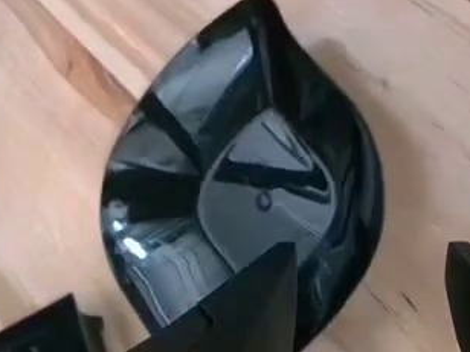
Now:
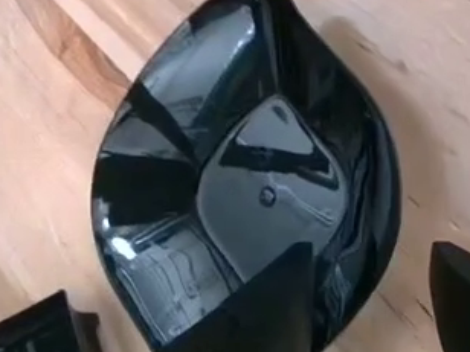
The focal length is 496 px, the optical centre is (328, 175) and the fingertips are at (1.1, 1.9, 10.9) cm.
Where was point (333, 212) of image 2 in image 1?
[323, 215]
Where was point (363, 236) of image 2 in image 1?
[350, 236]
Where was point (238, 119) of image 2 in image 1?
[239, 129]
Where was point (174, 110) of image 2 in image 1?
[183, 119]
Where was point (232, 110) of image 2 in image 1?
[235, 120]
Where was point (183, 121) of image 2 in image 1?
[191, 129]
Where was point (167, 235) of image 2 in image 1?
[176, 235]
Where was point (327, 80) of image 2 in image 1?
[317, 95]
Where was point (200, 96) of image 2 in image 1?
[206, 107]
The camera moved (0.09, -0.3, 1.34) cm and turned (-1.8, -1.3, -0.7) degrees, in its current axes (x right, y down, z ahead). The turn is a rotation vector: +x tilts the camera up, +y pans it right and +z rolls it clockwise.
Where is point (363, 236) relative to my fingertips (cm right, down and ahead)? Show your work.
Match in image 1: (350, 236)
Lens distortion: small, but the point shifts too little to triangulate reliably
Estimated depth ~ 11.0 cm
Right of the camera = (x - centre x) * depth / focal length = (363 - 328) * 11.0 / 496 = 0.8 cm
Down from the camera = (y - centre y) * depth / focal length = (236 - 175) * 11.0 / 496 = 1.4 cm
Offset = (right, down, depth) - fingertips = (0.8, 1.4, 11.0) - (1.1, 1.9, 10.9) = (-0.3, -0.5, 0.1) cm
Would the fingertips close on that exact spot? yes
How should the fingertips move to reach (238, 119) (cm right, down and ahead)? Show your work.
Match in image 1: (239, 129)
Lens distortion: small
Corrected for the turn = (239, 129) rotated by (1.8, 1.3, 0.7) degrees = (251, 112)
Disparity in x = 251 - 238 = 13 px
Pixels from centre = 251 - 328 = -77 px
Depth = (focal length * move right - pixels from centre * move ahead) / disparity = (496 * 0.09 - (-77) * 1.34) / 13 = (44.64 - (-103.18)) / 13 = 147.82 / 13 = 11.4 cm
Right of the camera = (x - centre x) * depth / focal length = (238 - 328) * 11.4 / 496 = -2.1 cm
Down from the camera = (y - centre y) * depth / focal length = (119 - 175) * 11.4 / 496 = -1.3 cm
Offset = (right, down, depth) - fingertips = (-2.1, -1.3, 11.4) - (1.1, 1.9, 10.9) = (-3.2, -3.2, 0.5) cm
Would the fingertips close on that exact spot? no
